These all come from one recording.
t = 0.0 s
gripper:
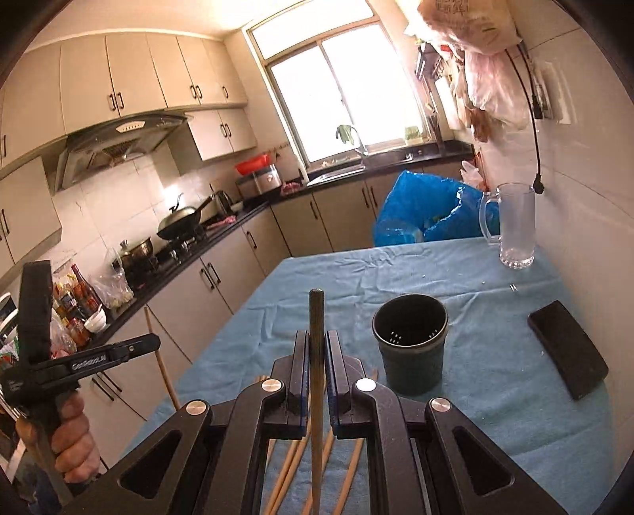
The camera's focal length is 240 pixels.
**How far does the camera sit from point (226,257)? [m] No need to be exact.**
Approximately 1.3 m

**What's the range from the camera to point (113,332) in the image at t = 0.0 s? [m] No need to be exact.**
Approximately 0.7 m

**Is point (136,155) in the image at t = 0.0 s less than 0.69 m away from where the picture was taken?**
No

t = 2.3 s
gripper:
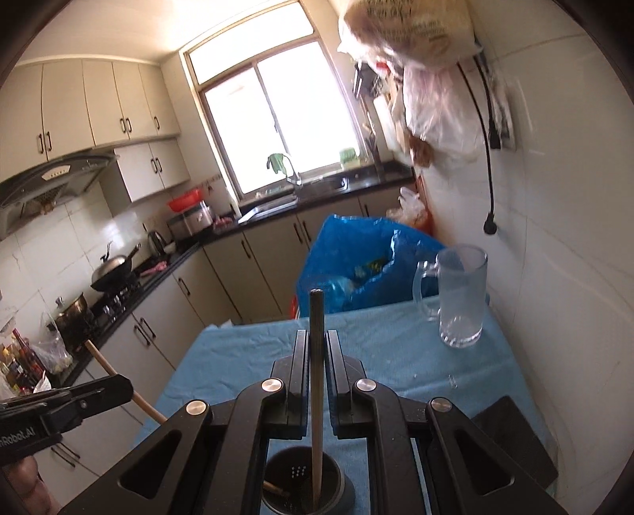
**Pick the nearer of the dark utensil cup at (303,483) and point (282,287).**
The dark utensil cup at (303,483)

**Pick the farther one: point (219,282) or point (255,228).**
Point (219,282)

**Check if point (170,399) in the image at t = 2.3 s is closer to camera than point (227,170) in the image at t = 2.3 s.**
Yes

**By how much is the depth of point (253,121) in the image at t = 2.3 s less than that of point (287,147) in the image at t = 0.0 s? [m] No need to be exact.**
0.3 m

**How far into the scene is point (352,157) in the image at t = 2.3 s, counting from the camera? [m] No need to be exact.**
Approximately 1.7 m

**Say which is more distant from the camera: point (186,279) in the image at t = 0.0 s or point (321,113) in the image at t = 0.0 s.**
Point (321,113) in the image at t = 0.0 s

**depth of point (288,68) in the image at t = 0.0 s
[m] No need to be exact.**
Approximately 1.6 m

